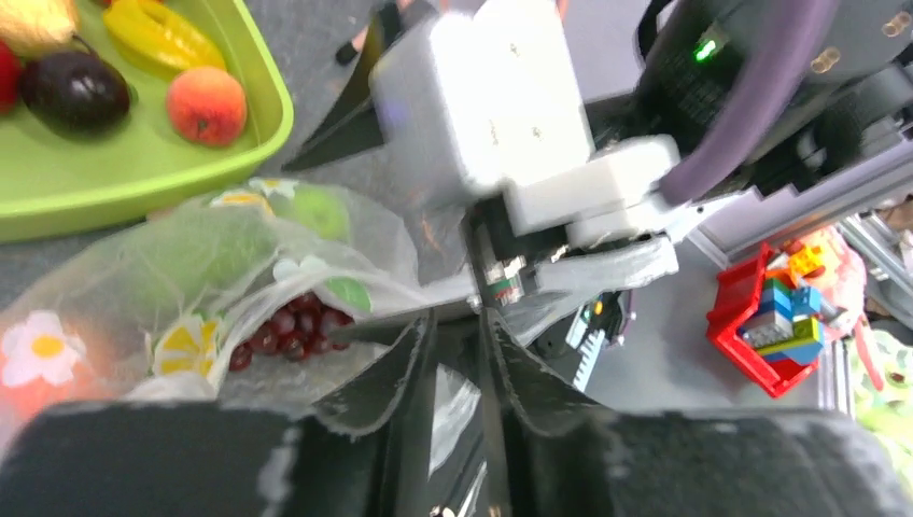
Q: which way does the bag located at (125, 329) move in the image to get to the yellow fruit located at (42, 31), up or down?
A: up
Q: Looking at the picture, are the fingertips to the right or to the left of the yellow fruit located at (42, 31)?
A: right
Q: Would moving the gripper left take it away from the bag located at (125, 329)? Reply YES or NO.
A: NO
